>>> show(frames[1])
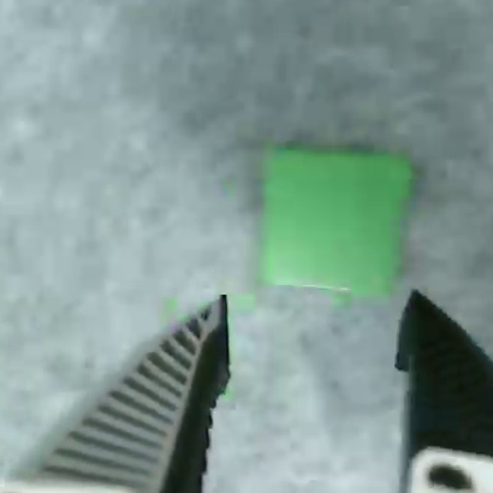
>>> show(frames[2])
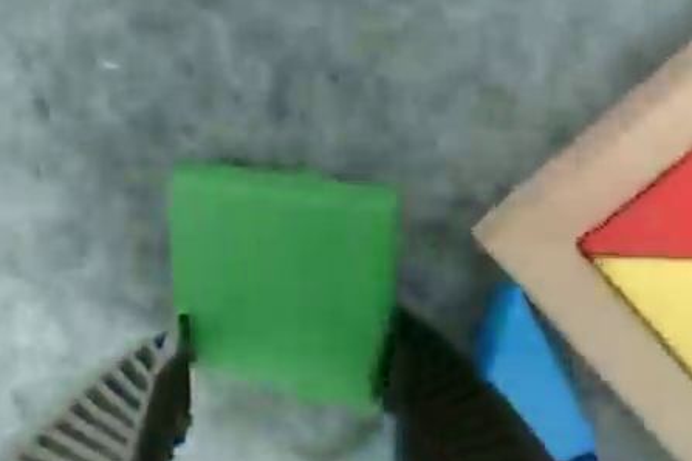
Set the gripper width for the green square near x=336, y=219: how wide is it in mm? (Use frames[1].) 37mm
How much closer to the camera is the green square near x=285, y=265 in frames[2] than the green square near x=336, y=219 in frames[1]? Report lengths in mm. 33mm
